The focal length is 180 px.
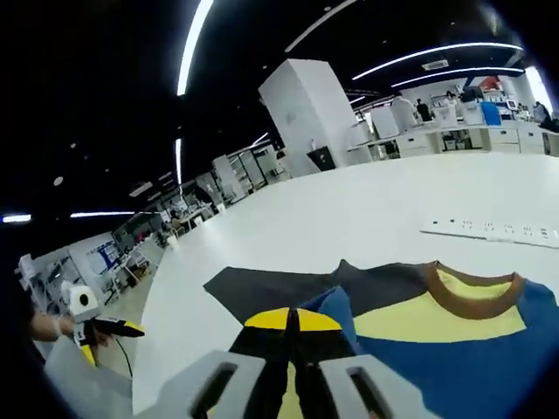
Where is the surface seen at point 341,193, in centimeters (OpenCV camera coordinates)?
(17.1, -9.4, 58.5)

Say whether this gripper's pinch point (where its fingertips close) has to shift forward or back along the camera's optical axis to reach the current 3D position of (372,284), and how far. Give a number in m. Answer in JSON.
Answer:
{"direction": "forward", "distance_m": 0.078}

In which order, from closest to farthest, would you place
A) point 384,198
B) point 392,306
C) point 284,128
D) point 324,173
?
1. point 392,306
2. point 384,198
3. point 324,173
4. point 284,128

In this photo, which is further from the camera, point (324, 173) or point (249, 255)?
point (324, 173)

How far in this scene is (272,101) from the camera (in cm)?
292.0

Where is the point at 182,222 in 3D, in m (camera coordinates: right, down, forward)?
(-2.894, 0.010, 4.433)

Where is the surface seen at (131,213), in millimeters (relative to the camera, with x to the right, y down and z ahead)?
(-5254, -280, 4460)

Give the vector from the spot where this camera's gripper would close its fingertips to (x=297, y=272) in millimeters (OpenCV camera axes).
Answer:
(3, 31, 176)

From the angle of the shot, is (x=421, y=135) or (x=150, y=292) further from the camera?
(x=421, y=135)

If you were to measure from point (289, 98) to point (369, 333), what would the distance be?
331.1 centimetres

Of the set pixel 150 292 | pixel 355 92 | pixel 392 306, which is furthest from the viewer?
pixel 355 92

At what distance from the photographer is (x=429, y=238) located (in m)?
0.22

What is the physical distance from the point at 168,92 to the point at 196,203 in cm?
381.9

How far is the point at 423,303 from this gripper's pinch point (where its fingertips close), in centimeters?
13.3

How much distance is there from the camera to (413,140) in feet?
5.03

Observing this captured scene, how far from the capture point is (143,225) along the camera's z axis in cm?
448.3

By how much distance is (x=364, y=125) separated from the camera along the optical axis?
6.799 ft

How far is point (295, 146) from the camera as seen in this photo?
10.000 ft

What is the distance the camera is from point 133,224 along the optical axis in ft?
14.10

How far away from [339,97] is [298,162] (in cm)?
149.6

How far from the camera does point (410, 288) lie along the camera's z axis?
166mm

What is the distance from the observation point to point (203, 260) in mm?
575

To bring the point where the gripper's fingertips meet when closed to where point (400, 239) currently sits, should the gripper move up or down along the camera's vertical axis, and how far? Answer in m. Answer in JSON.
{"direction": "up", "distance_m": 0.027}

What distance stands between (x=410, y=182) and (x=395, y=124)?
6.386 ft

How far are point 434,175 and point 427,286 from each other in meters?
0.39

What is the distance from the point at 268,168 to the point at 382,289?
18.132 ft

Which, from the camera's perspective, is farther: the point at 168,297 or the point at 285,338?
the point at 168,297
